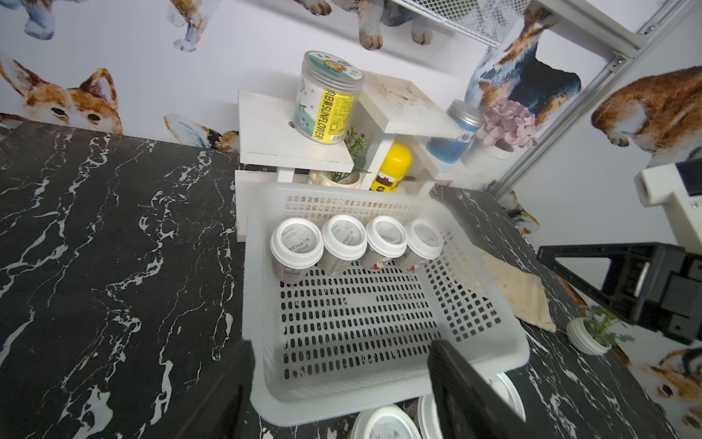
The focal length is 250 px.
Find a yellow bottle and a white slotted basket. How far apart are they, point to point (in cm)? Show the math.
Yellow bottle: pixel (398, 159), depth: about 46.7 cm
White slotted basket: pixel (342, 334), depth: about 34.4 cm
Gap in the image plane: about 27.7 cm
Depth gap = 46.7 - 34.4 = 12.3 cm
Total distance = sqrt(gap in the image plane^2 + depth gap^2) = sqrt(27.7^2 + 12.3^2) = 30.3 cm
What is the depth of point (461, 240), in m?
0.41
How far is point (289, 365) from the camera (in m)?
0.30
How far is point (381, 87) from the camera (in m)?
0.38
